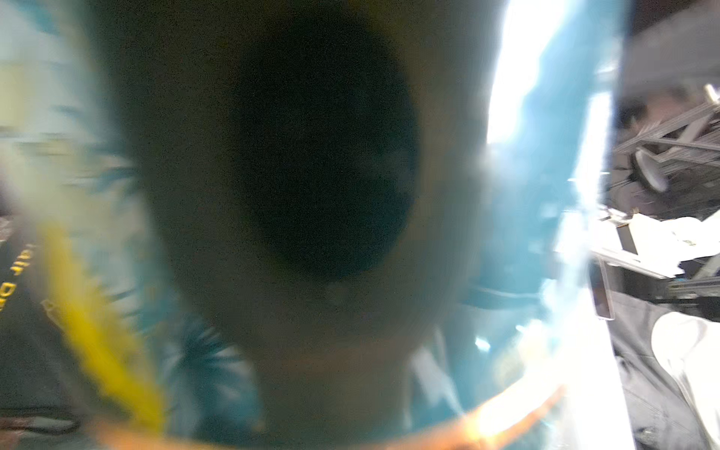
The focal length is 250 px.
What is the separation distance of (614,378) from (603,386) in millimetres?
51

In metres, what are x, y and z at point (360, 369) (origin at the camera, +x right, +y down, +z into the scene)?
(0.000, 0.059, 0.110)

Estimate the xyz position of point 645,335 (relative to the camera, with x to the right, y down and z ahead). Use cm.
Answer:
(86.9, 31.5, 76.2)

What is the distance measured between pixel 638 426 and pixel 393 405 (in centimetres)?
90.3

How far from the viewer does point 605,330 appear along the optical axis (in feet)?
2.001

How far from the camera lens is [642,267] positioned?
0.716 m

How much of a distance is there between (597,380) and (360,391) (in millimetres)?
729

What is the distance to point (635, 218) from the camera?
2.495 ft

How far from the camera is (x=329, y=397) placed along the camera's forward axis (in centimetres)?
10.3

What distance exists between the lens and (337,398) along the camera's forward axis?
103 mm

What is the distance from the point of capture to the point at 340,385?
0.106 metres

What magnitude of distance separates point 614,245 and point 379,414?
3.266ft

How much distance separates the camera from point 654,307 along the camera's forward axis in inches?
32.40

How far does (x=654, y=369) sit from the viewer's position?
0.693 meters

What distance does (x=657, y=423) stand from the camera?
1.980ft

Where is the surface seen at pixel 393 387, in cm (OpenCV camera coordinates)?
(1.4, 6.4, 10.6)
